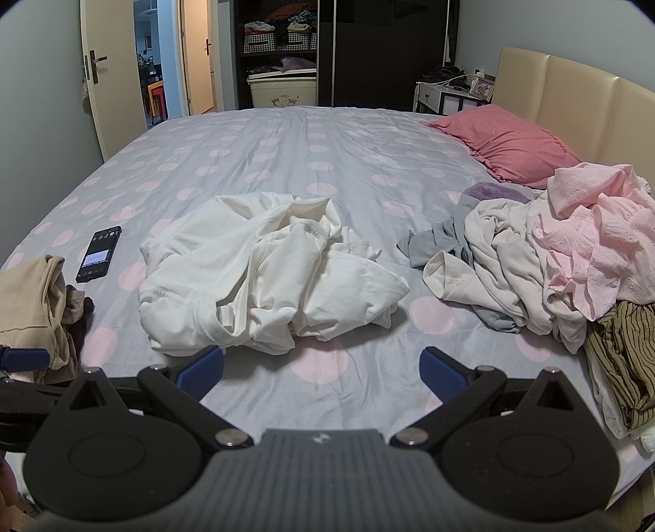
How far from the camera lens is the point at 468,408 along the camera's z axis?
0.066m

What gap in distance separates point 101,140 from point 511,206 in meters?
2.282

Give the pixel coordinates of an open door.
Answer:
(98, 74)

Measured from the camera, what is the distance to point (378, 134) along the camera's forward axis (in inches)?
41.90

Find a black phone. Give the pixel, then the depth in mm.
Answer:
(99, 253), 492 mm

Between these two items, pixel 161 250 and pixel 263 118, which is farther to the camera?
pixel 263 118

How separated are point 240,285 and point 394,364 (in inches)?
8.54

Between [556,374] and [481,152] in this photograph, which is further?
[481,152]

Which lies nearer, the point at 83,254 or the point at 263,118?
the point at 83,254

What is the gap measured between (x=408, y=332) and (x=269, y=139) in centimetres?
85.8

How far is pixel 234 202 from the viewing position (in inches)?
18.23

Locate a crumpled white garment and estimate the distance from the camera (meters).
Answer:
[261, 278], 0.357 meters

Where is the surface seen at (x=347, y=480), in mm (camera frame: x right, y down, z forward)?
(4, 35, 44)

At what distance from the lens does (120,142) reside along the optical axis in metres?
1.760

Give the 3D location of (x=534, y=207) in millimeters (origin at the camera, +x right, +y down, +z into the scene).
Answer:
(412, -134, 493)

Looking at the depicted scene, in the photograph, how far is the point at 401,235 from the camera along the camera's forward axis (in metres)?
0.567

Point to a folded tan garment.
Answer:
[30, 298]

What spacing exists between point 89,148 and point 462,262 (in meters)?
2.237

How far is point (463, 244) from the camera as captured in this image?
1.578ft

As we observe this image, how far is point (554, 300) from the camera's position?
1.111 ft

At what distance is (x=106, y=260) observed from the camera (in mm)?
476

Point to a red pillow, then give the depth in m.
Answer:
(507, 143), 0.843 m
